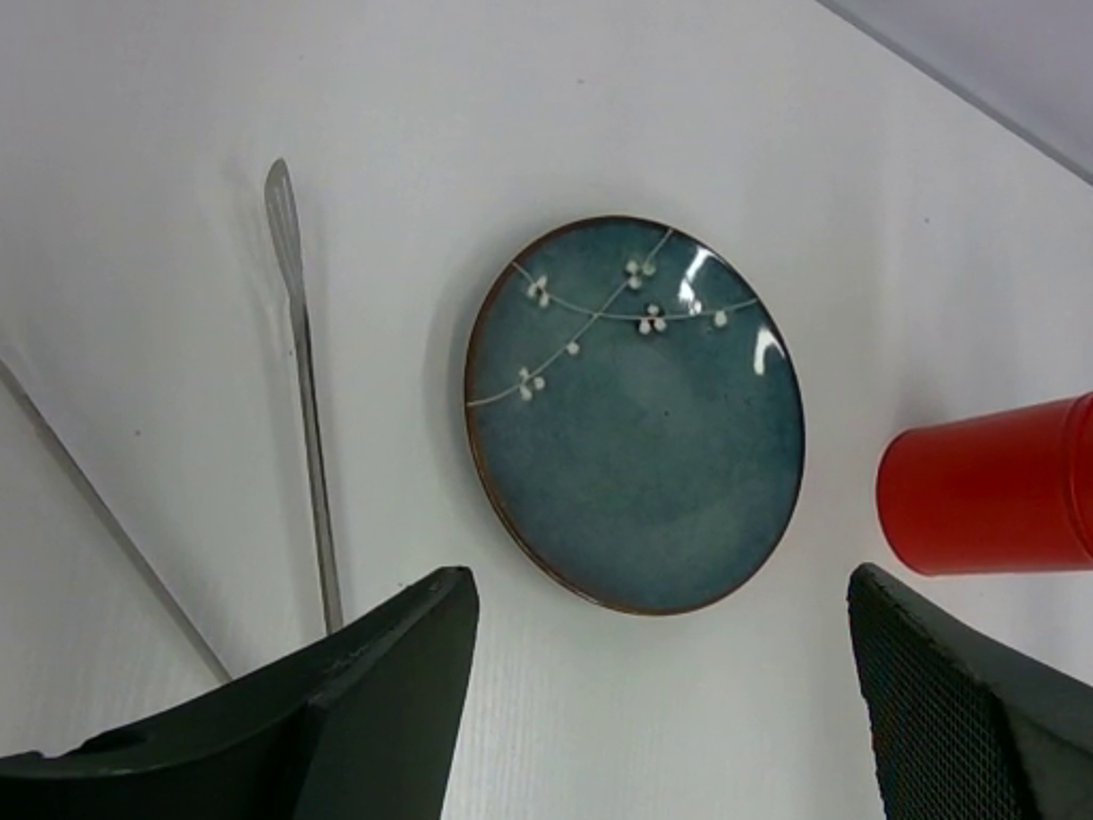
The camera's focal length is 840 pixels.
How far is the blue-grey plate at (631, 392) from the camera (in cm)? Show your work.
Real size ≈ 21.0 cm
Edges: (545, 238), (724, 596)
Size in the image = √((724 − 545)² + (596 − 238)²) = 400 px
Distance from the camera = focal length × real size ÷ size in the image = 840 × 21.0 ÷ 400 = 44.1 cm
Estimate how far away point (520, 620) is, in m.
0.410
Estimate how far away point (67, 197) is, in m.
0.324
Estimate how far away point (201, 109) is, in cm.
35.6
